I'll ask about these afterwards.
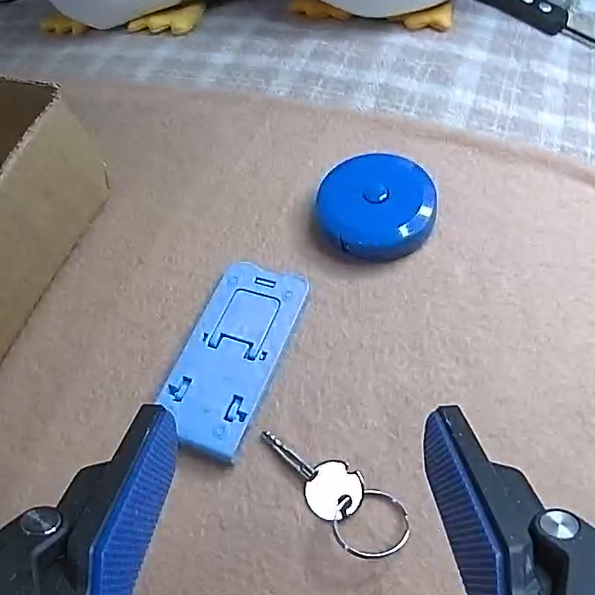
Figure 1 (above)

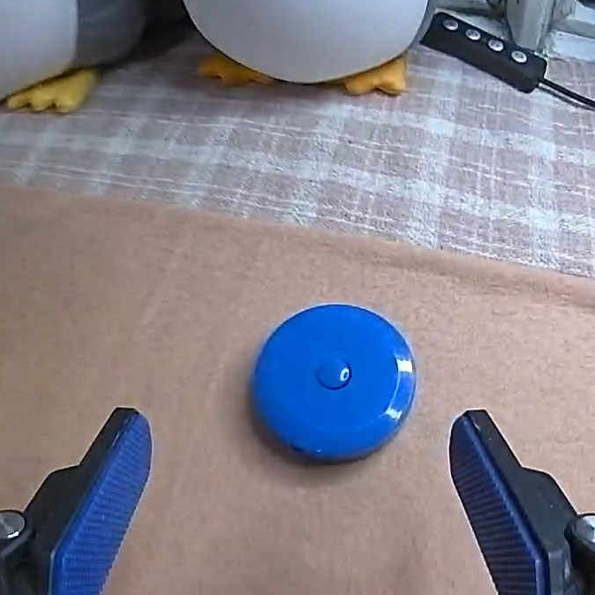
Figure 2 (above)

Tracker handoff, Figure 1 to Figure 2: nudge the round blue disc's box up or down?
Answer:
down
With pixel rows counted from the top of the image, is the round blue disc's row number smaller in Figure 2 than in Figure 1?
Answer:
no
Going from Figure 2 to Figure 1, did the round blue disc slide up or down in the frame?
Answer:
up
